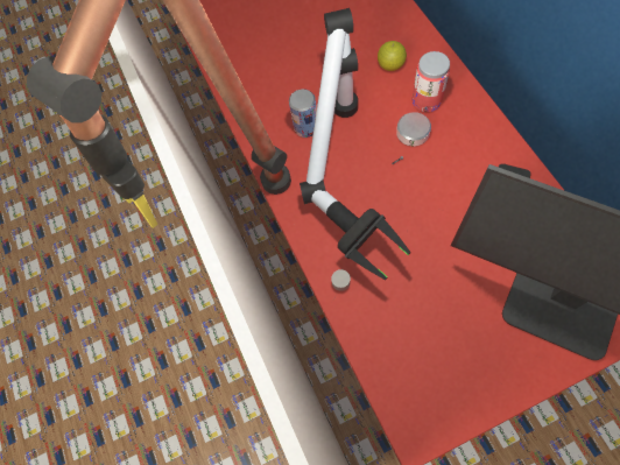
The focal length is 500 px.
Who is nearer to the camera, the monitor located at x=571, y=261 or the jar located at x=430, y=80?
the monitor
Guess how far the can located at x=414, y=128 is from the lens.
roughly 4.2 ft
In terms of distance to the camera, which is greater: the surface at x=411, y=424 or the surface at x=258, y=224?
the surface at x=258, y=224
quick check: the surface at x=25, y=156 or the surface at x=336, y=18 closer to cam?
the surface at x=336, y=18
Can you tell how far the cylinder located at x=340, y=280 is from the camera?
roughly 3.7 ft
